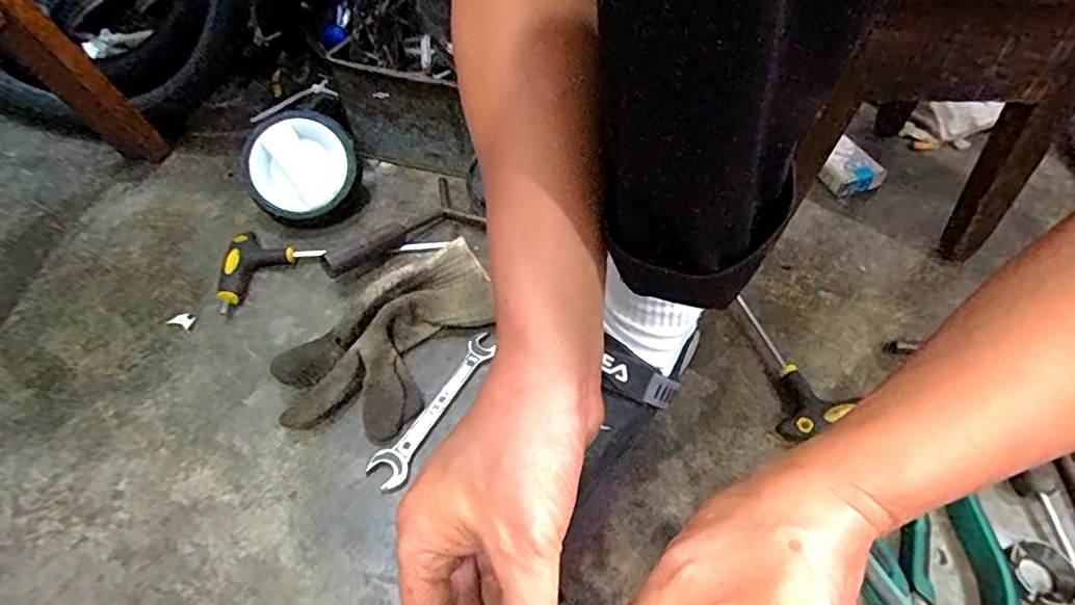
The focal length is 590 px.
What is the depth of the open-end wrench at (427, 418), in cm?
46.2
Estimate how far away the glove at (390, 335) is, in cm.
48.7
